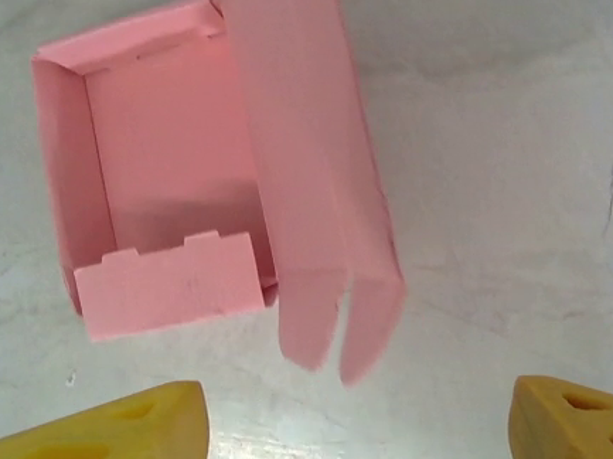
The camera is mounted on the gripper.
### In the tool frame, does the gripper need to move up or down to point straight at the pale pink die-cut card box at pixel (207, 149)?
down

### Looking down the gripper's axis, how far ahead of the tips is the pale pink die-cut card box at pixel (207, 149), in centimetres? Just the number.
23.7

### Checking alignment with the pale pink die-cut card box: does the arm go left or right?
left

